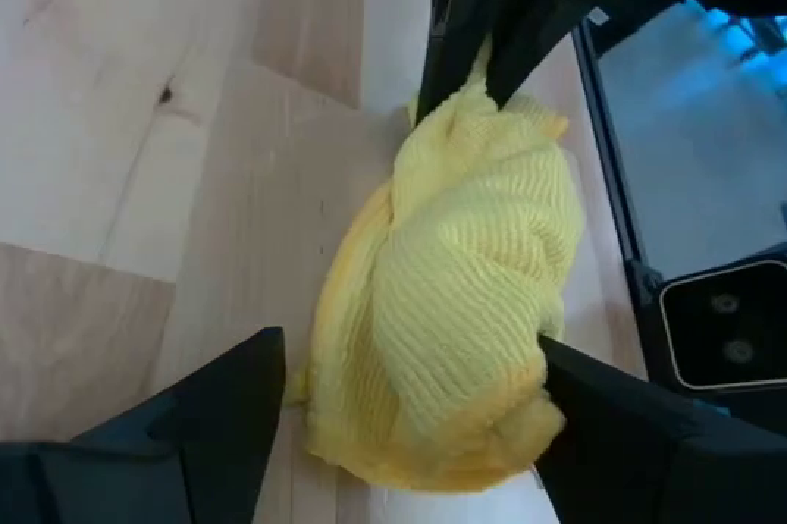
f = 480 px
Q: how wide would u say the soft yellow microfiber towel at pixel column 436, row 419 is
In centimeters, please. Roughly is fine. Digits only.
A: 5
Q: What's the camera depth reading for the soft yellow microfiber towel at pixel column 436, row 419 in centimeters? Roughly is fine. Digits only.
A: 9
